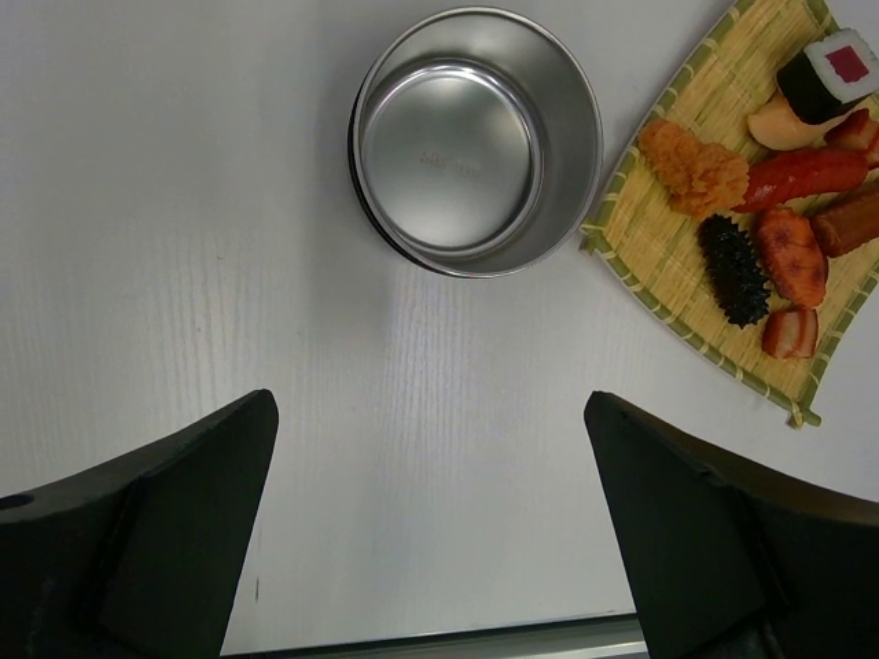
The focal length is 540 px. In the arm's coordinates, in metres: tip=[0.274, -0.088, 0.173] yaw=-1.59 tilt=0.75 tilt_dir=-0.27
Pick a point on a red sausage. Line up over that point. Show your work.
Red sausage: pixel (804, 172)
Spot straight below the gripper: (371, 328)
Gap right in the image ≈ 0.257 m
Gap up in the image ≈ 0.096 m
Image right, in the arm's axes = (cos(yaw), sin(yaw)) = (cos(-1.59), sin(-1.59)) = (-0.019, -1.000)
Image up, in the arm's axes = (-sin(yaw), cos(yaw)) = (1.000, -0.019)
Move = gap right × image right + gap up × image up = 0.257 × (-0.019, -1.000) + 0.096 × (1.000, -0.019) = (0.091, -0.259) m
New position = tip + move = (0.274, -0.088) + (0.091, -0.259) = (0.365, -0.347) m
Length of the move = √(0.091² + (-0.259)²) = 0.275 m
Lined up before the move (within 0.02 m)? 0.275 ≥ 0.02, so no
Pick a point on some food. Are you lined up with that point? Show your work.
Food: pixel (703, 177)
Spot straight below the gripper: (371, 328)
Gap right in the image ≈ 0.181 m
Gap up in the image ≈ 0.087 m
Image right, in the arm's axes = (cos(yaw), sin(yaw)) = (cos(-1.59), sin(-1.59)) = (-0.019, -1.000)
Image up, in the arm's axes = (-sin(yaw), cos(yaw)) = (1.000, -0.019)
Move = gap right × image right + gap up × image up = 0.181 × (-0.019, -1.000) + 0.087 × (1.000, -0.019) = (0.084, -0.183) m
New position = tip + move = (0.274, -0.088) + (0.084, -0.183) = (0.358, -0.271) m
Length of the move = √(0.084² + (-0.183)²) = 0.201 m
Lined up (within 0.02 m)? 0.201 ≥ 0.02, so no
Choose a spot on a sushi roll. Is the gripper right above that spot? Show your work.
Sushi roll: pixel (831, 74)
Spot straight below the gripper: (371, 328)
Gap right in the image ≈ 0.256 m
Gap up in the image ≈ 0.148 m
Image right, in the arm's axes = (cos(yaw), sin(yaw)) = (cos(-1.59), sin(-1.59)) = (-0.019, -1.000)
Image up, in the arm's axes = (-sin(yaw), cos(yaw)) = (1.000, -0.019)
Move = gap right × image right + gap up × image up = 0.256 × (-0.019, -1.000) + 0.148 × (1.000, -0.019) = (0.143, -0.259) m
New position = tip + move = (0.274, -0.088) + (0.143, -0.259) = (0.417, -0.347) m
Length of the move = √(0.143² + (-0.259)²) = 0.296 m
Lined up (within 0.02 m)? 0.296 ≥ 0.02, so no
